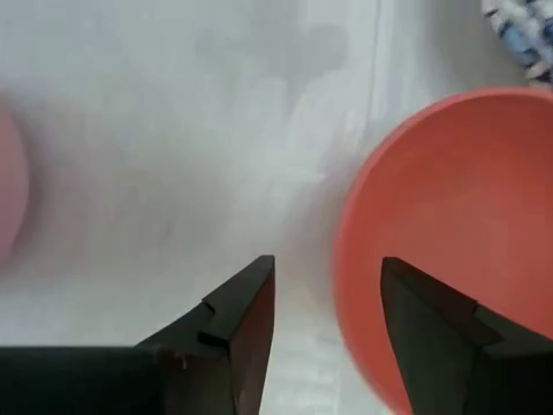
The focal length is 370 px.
Input: How far is the surface at [305, 255] from where the picture was taken?
Output: roughly 0.254 metres
Input: camera to the surface at [426, 299] distance pls
Output: roughly 0.074 metres
Input: Could you estimate how far the surface at [278, 268] is from the camera?
Output: roughly 0.252 metres
